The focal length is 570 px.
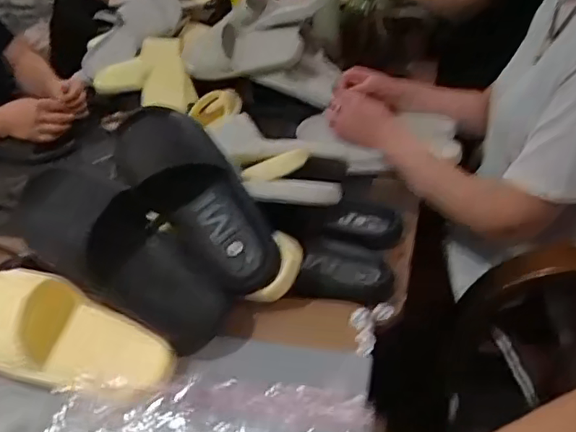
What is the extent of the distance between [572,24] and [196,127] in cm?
56.0

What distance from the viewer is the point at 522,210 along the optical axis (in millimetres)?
799

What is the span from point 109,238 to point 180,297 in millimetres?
98

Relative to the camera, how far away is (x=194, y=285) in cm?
61.9

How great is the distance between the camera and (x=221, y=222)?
64.9cm

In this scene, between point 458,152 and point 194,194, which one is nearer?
point 194,194

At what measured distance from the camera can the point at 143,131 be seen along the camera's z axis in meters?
0.714

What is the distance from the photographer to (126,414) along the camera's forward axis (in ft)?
1.742

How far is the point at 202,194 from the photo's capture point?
0.647m

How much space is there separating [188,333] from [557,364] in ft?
2.634

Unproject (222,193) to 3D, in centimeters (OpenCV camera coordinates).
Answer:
(-7.6, -2.6, 65.4)

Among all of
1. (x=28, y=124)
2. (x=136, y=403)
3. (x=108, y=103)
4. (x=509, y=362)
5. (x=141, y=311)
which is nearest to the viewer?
(x=136, y=403)

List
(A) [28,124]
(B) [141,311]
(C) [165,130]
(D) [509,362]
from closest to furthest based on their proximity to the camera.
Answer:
(B) [141,311] < (C) [165,130] < (D) [509,362] < (A) [28,124]

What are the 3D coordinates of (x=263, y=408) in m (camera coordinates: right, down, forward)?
(-0.023, 0.181, 0.536)

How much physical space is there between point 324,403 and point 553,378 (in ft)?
2.555

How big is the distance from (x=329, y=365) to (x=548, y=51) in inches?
23.16

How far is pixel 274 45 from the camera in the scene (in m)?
1.310

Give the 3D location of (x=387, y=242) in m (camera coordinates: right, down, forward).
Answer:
(0.136, 0.036, 0.782)

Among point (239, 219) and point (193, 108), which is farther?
point (193, 108)

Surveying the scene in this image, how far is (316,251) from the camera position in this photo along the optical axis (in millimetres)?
747

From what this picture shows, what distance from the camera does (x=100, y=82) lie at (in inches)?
51.14

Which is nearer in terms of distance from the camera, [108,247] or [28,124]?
[108,247]

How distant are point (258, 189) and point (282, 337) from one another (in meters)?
0.180
